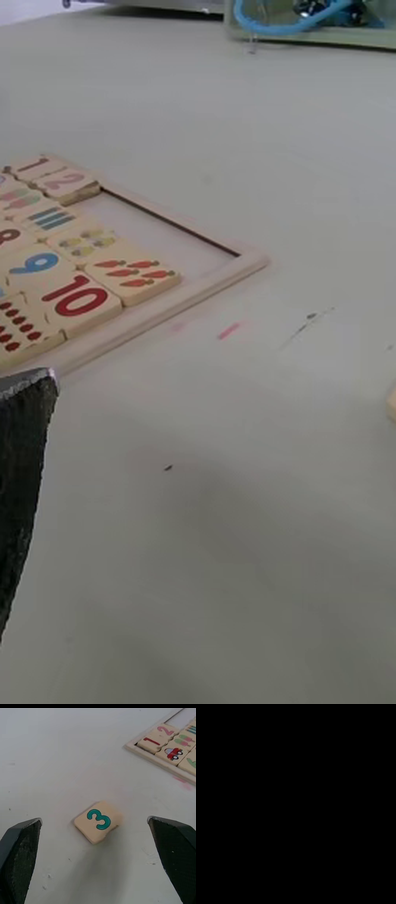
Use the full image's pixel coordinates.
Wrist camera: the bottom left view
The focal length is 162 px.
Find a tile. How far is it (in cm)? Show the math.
Pixel: (97, 821)
Edge pixels: (88, 808), (109, 832)
Apparent size = √((109 - 88)² + (832 - 808)²) = 32 px
Real size ≈ 2.6 cm
Depth = focal length · real size / apparent size = 162 · 2.6 / 32 = 13.2 cm
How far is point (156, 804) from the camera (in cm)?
14.6
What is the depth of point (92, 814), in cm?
13.3
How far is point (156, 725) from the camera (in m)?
0.226
